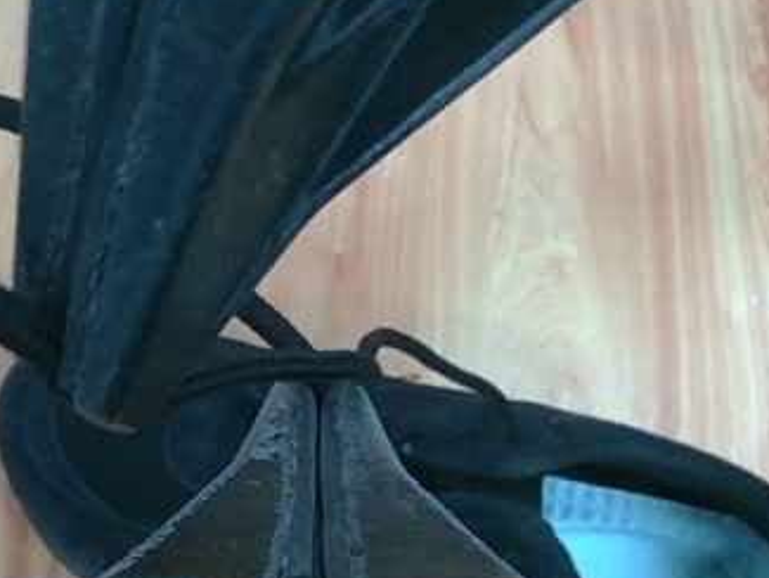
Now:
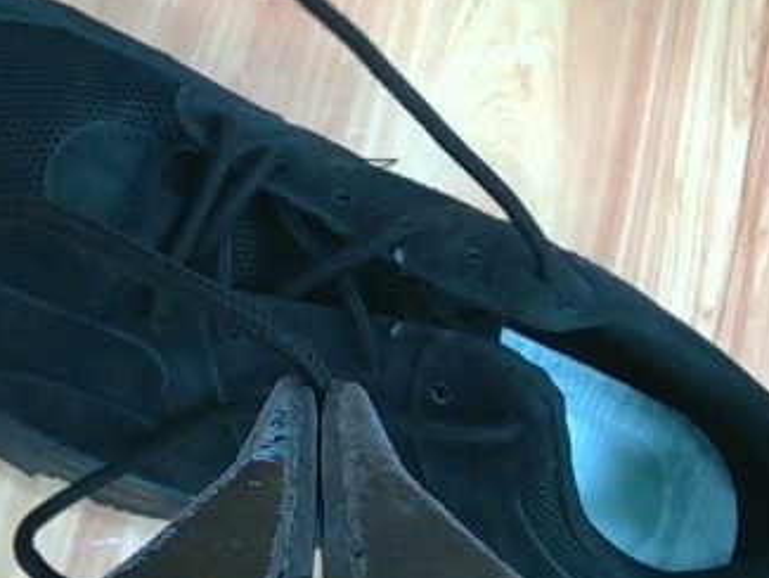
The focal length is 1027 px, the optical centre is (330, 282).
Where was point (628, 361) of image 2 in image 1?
[650, 483]
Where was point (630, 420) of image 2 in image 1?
[686, 531]
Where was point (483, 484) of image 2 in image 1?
out of view
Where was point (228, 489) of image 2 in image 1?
on the gripper
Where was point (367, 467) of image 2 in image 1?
on the gripper
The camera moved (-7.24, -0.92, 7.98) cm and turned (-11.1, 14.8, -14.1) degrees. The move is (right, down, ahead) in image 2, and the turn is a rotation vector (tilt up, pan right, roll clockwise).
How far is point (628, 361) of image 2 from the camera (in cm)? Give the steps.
In image 1: (650, 483)
Lens distortion: small
Corrected for the turn = (650, 483) rotated by (11.1, -14.8, 14.1) degrees = (342, 314)
Parallax in x = 342 - 628 = -286 px
Pixels from centre = 342 - 330 = 12 px
Depth = (focal length * move right - pixels from centre * move ahead) / parallax = (1027 * (-7.24) - 12 * 7.98) / (-286) = (-7435.48 - 95.76) / (-286) = -7531.24 / (-286) = 26.3 cm
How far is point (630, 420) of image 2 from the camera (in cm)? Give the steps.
In image 1: (686, 531)
Lens distortion: small
Corrected for the turn = (686, 531) rotated by (11.1, -14.8, 14.1) degrees = (361, 363)
Parallax in x = 361 - 630 = -269 px
Pixels from centre = 361 - 330 = 31 px
Depth = (focal length * move right - pixels from centre * move ahead) / parallax = (1027 * (-7.24) - 31 * 7.98) / (-269) = (-7435.48 - 247.38) / (-269) = -7682.86 / (-269) = 28.6 cm
